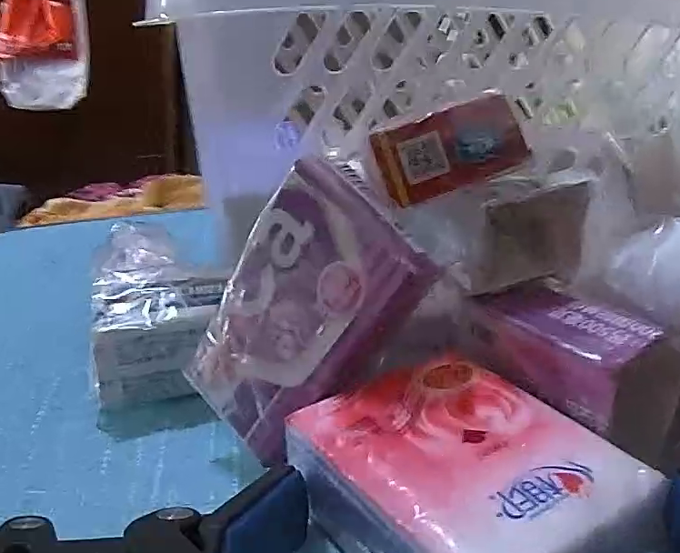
the orange box seen at 448,145 range from camera (inches)	7.0
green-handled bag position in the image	Not in view.
white slotted basket (x, y)	487,45
